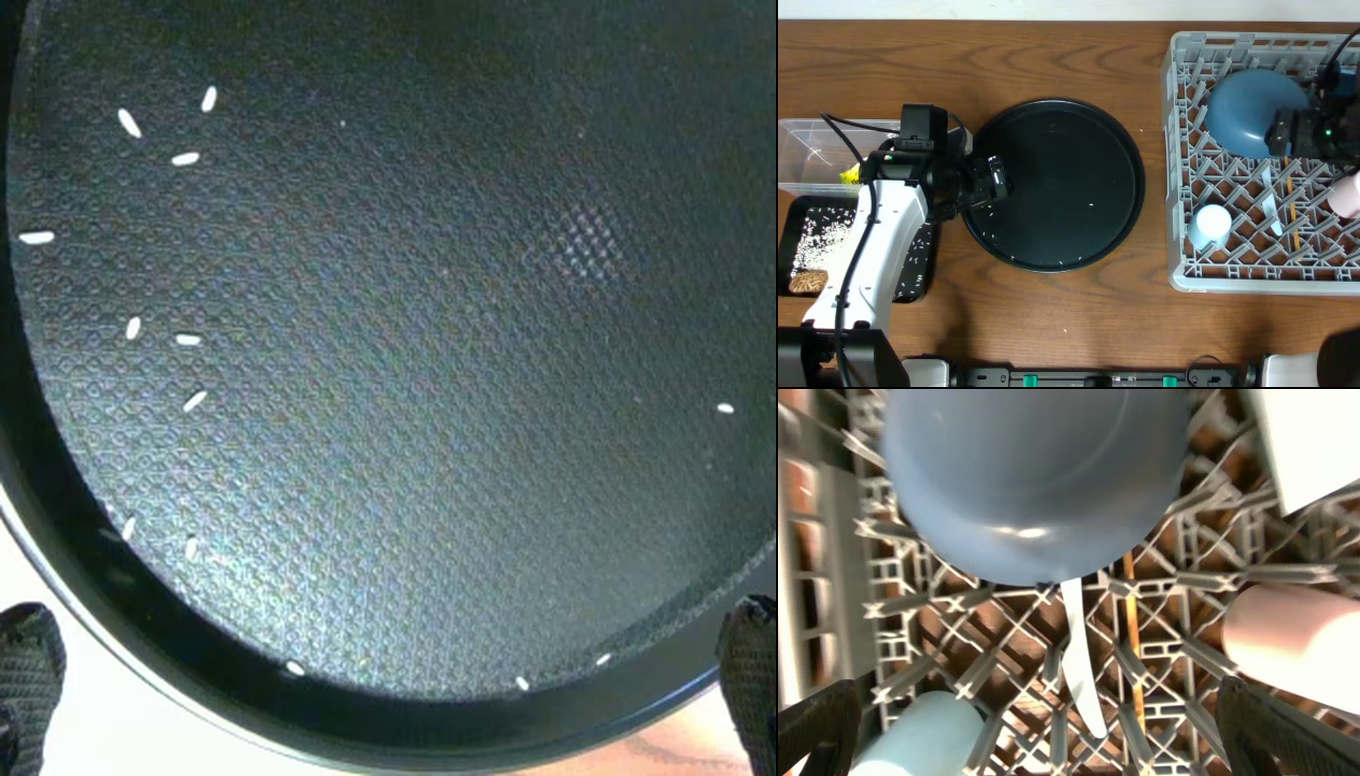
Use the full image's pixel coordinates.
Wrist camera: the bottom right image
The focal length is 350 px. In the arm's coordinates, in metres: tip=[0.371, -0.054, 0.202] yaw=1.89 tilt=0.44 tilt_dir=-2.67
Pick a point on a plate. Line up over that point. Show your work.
Plate: at (1030, 476)
Spot straight below the gripper: (1055, 624)
Error right in the picture ≈ -0.012 m
Error up in the picture ≈ 0.091 m
Picture right, in the arm's axes = (cos(yaw), sin(yaw)) = (cos(1.89), sin(1.89)) = (-0.314, 0.949)
Picture up, in the arm's axes = (-sin(yaw), cos(yaw)) = (-0.949, -0.314)
Move = error right × picture right + error up × picture up = -0.012 × (-0.314, 0.949) + 0.091 × (-0.949, -0.314) = (-0.083, -0.040) m
Goal = tip + move = (0.371, -0.054) + (-0.083, -0.040) = (0.288, -0.094) m
Length of the move = √((-0.083)² + (-0.040)²) = 0.092 m
Already lined up (within 0.02 m)? 0.092 ≥ 0.02, so no
